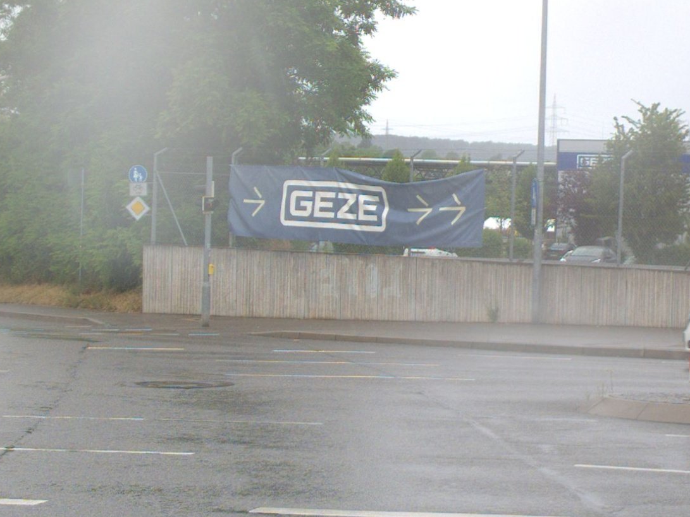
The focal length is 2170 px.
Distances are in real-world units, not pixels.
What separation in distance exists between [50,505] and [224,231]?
36905 mm

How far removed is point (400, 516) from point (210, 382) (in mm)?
12604

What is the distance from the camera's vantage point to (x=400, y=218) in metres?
42.9

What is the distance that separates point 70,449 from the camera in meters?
16.2

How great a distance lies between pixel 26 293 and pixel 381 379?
136 ft

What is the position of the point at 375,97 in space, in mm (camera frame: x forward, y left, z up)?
(50803, -725, 3740)

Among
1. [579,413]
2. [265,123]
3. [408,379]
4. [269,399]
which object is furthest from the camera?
[265,123]

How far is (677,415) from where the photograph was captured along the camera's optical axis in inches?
770

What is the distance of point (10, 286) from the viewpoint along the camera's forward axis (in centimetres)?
6930

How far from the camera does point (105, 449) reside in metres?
16.3

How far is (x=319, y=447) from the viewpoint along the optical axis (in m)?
16.1

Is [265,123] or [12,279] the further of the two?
[12,279]

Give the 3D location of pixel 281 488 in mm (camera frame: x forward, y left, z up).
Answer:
(13714, 402, -1448)

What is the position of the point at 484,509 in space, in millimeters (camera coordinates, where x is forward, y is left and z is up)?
(12749, -824, -1470)

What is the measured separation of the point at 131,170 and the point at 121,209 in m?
1.06

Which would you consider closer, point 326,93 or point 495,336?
point 495,336

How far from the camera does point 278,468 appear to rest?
15104 millimetres

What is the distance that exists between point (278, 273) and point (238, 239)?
4998 mm

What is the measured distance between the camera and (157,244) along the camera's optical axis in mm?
49665

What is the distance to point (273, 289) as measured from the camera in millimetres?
45289

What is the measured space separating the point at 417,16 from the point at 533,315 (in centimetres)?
1266

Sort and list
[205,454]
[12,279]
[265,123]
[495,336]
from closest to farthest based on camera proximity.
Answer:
[205,454] → [495,336] → [265,123] → [12,279]
